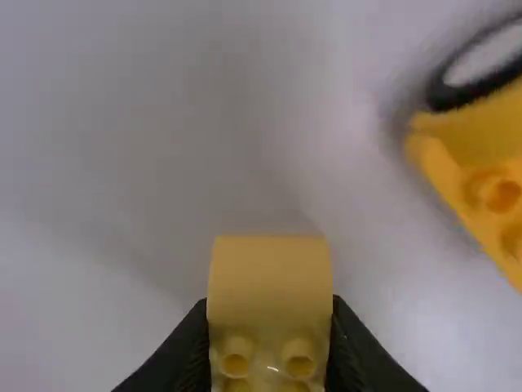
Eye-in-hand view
Input: Measure how far the wheeled block seen at (482,175) sits above or below the gripper's centerline in the wrist view.
A) up by 0.048 m
B) down by 0.048 m
Output: A
Input: How far into the scene is the yellow block seen at (270,282), counting from the camera?
A) 0.028 m
B) 0.047 m
C) 0.134 m
D) 0.079 m
Output: D
Input: how far should the hand go to the side and up or down to be in front of the yellow block seen at (270,282)
Output: right by 0.000 m / up by 0.019 m
Input: Align with the wheeled block seen at (482,175): left or right?
A) left
B) right
Output: B
